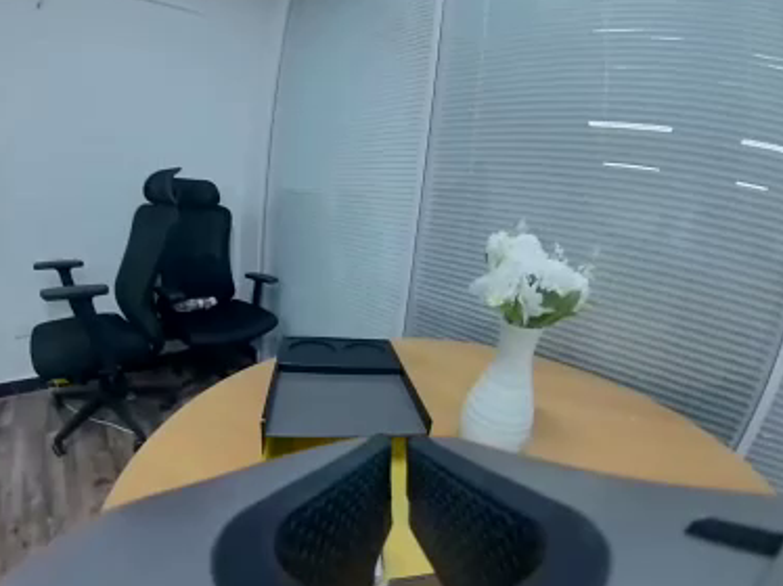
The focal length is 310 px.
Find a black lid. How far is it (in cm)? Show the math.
Pixel: (338, 396)
Edge pixels: (269, 388), (413, 388)
Apparent size = 413 - 269 = 144 px
Real size ≈ 21.0 cm
Distance from the camera = focal length * real size / apparent size = 310 * 21.0 / 144 = 45.2 cm
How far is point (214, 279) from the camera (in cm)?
170.1
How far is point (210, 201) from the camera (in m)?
1.64
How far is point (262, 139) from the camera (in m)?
1.68
